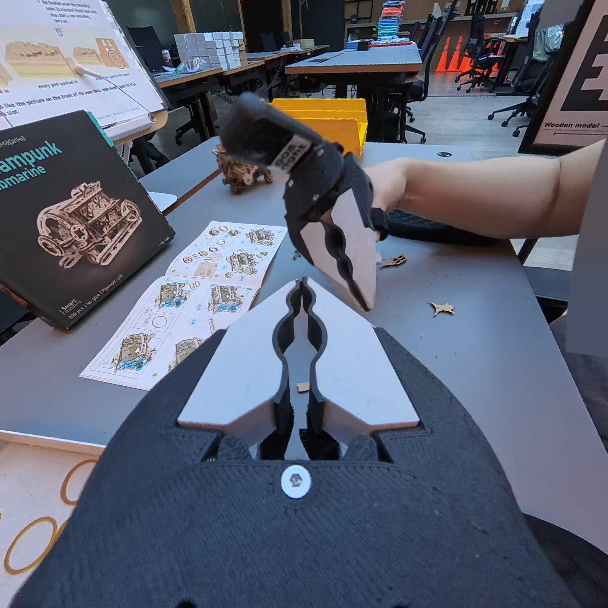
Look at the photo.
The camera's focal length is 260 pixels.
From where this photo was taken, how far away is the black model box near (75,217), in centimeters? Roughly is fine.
29 centimeters
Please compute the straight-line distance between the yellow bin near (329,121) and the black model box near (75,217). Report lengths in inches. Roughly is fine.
19 inches
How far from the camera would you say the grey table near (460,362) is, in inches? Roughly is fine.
10 inches
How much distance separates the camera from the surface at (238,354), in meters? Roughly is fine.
0.08 meters
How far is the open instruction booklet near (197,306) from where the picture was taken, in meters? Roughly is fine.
0.31 meters
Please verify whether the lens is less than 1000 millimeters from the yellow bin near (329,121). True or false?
true
